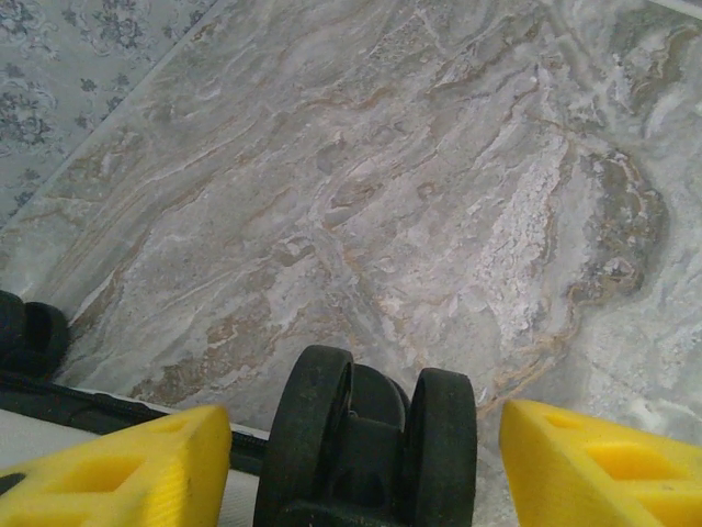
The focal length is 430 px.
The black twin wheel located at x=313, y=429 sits 3.2 in from the camera.
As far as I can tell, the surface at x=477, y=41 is 13.6 in from the camera.
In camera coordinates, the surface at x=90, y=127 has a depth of 14.7 in.
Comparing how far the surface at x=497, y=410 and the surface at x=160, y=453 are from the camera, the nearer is the surface at x=160, y=453.
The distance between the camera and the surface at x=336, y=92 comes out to 13.7 in.
